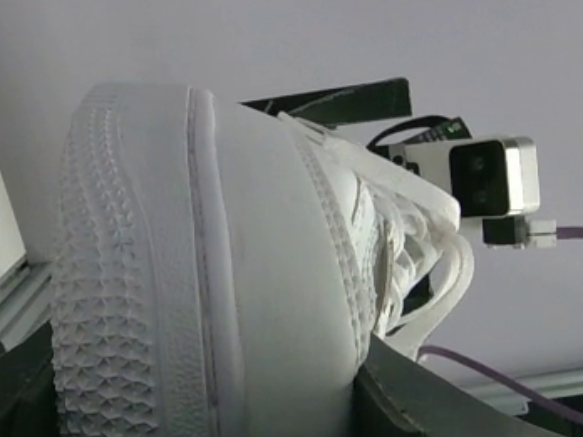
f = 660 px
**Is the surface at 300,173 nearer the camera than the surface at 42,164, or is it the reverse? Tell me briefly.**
The surface at 300,173 is the nearer one.

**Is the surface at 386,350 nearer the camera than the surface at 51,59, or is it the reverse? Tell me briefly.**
The surface at 386,350 is the nearer one.

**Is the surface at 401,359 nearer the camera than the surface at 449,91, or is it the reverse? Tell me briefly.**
The surface at 401,359 is the nearer one.

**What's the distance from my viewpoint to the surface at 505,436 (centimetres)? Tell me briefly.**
Depth: 7.2 cm.

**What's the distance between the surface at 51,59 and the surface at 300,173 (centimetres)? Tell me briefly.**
About 76.7 cm, straight-line.

